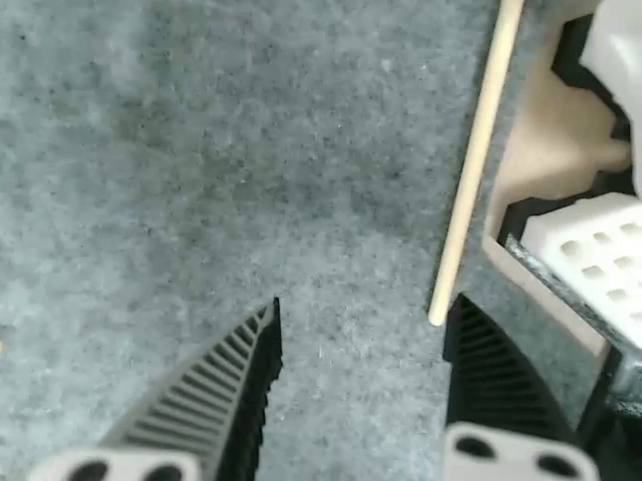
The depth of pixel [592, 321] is 14 cm.
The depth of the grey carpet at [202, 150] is 14 cm.
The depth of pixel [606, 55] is 11 cm.
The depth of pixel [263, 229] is 15 cm.
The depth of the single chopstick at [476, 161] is 14 cm.
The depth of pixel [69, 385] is 17 cm.
